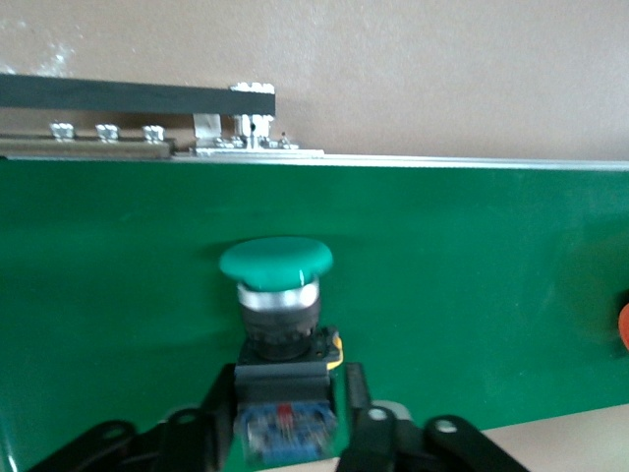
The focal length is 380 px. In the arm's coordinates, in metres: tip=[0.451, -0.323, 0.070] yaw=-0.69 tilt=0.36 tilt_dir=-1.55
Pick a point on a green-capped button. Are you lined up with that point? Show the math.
Green-capped button: at (285, 263)
Spot straight below the gripper: (293, 384)
Error right in the picture ≈ -0.003 m
Error up in the picture ≈ 0.063 m
Picture right, in the arm's axes = (cos(yaw), sin(yaw)) = (cos(-0.69), sin(-0.69)) = (0.771, -0.637)
Picture up, in the arm's axes = (-sin(yaw), cos(yaw)) = (0.637, 0.771)
Move = error right × picture right + error up × picture up = -0.003 × (0.771, -0.637) + 0.063 × (0.637, 0.771) = (0.038, 0.050) m
Goal = tip + move = (0.451, -0.323) + (0.038, 0.050) = (0.489, -0.273) m
Distance to move = √(0.038² + 0.050²) = 0.063 m
Lined up (within 0.02 m)? 0.063 ≥ 0.02, so no
